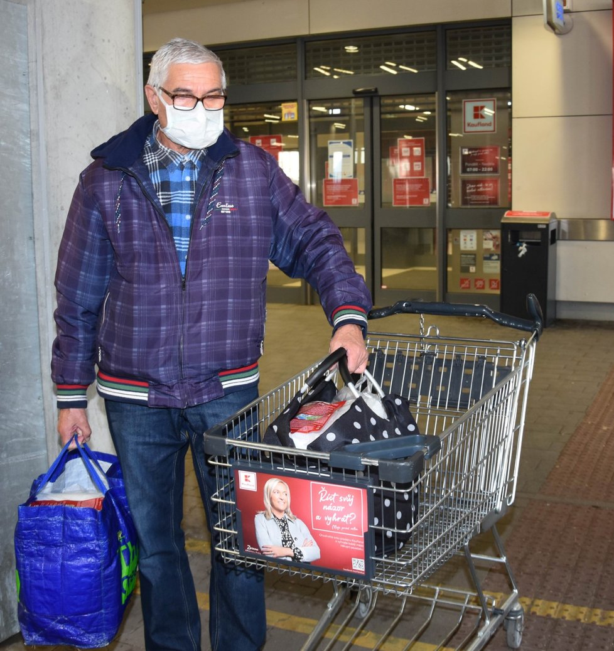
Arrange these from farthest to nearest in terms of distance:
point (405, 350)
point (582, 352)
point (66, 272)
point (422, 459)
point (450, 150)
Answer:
point (450, 150), point (582, 352), point (405, 350), point (66, 272), point (422, 459)

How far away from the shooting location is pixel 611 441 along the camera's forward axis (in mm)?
6141

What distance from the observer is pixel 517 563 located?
4234 mm

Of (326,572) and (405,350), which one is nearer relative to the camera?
(326,572)

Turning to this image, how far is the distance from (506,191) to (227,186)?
29.6 feet

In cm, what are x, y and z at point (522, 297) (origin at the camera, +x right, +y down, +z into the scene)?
(244, -31, 1009)

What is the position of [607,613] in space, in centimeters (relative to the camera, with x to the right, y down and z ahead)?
(125, 120, 372)

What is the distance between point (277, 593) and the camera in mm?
3977

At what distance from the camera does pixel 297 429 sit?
243 centimetres

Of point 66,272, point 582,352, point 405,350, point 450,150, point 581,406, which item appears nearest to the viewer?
point 66,272

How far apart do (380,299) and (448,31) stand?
11.7 ft

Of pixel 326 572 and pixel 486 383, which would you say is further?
pixel 486 383

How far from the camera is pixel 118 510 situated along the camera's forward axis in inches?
116

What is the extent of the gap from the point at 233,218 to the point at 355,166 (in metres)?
9.54

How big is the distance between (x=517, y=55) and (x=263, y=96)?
361 centimetres

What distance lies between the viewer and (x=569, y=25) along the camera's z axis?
10062mm

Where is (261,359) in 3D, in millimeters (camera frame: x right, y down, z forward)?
(-451, 336, 8836)

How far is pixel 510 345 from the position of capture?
337 cm

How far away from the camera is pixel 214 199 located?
280 centimetres

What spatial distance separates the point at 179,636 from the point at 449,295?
905 cm

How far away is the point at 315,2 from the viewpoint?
11641 mm

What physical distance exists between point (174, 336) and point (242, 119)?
10.5m

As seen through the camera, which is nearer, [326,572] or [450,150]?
[326,572]
